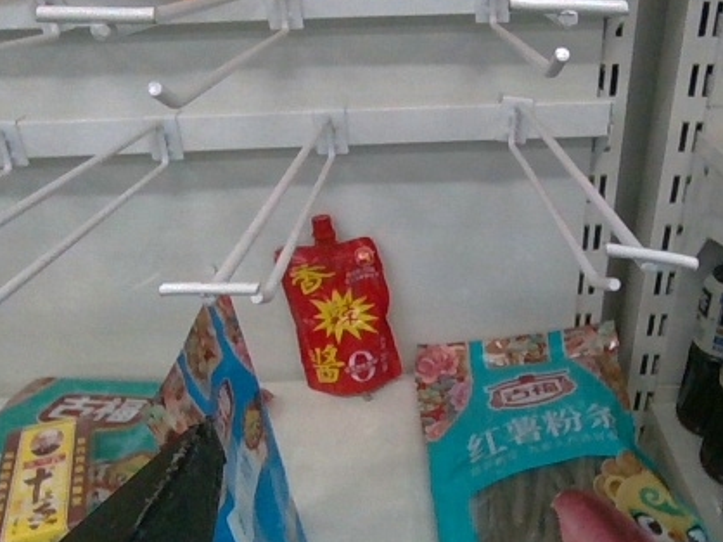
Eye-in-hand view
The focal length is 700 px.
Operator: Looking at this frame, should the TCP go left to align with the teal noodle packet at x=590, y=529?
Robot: Nope
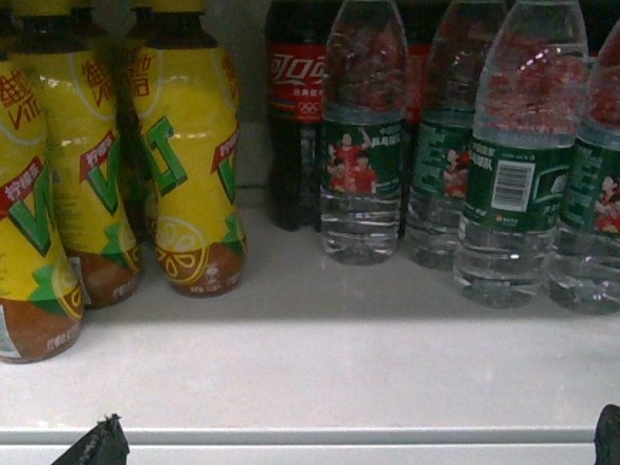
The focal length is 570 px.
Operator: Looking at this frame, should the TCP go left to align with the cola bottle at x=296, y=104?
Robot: Yep
